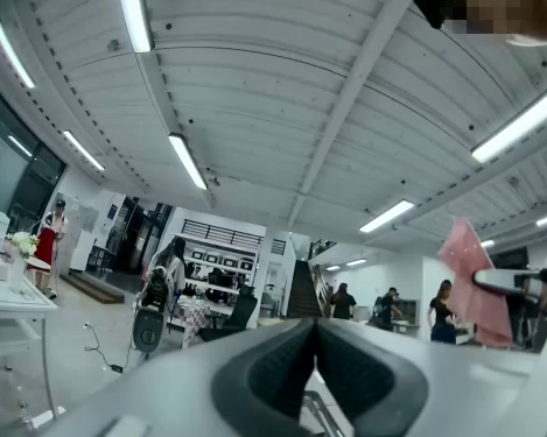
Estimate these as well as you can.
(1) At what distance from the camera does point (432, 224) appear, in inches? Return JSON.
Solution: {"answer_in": 112.5}
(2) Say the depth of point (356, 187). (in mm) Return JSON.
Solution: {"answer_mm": 2592}
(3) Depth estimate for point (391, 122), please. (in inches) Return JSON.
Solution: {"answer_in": 56.9}
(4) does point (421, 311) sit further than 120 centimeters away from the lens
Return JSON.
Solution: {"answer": true}
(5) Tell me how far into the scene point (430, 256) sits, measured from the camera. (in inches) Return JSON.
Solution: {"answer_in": 132.3}
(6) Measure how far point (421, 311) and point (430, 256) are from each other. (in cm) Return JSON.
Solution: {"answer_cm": 148.9}
